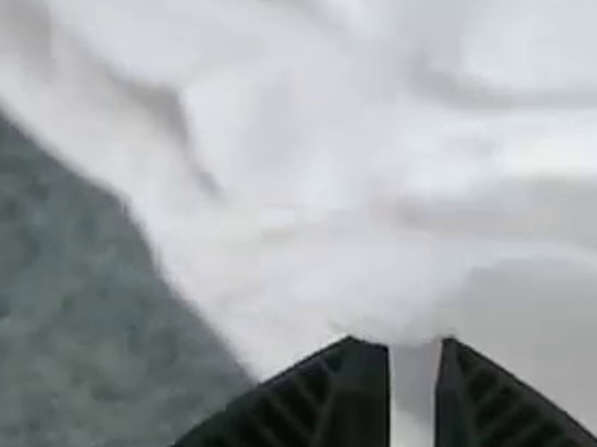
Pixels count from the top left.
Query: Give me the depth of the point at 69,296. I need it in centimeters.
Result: about 16.5 centimeters
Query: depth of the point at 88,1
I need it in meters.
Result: about 0.138 meters
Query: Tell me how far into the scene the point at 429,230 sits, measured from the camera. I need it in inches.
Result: about 5.5 inches
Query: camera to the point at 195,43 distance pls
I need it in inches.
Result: about 5.4 inches
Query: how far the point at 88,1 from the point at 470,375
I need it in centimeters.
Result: about 7.3 centimeters
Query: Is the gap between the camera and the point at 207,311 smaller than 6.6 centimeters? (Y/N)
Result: N
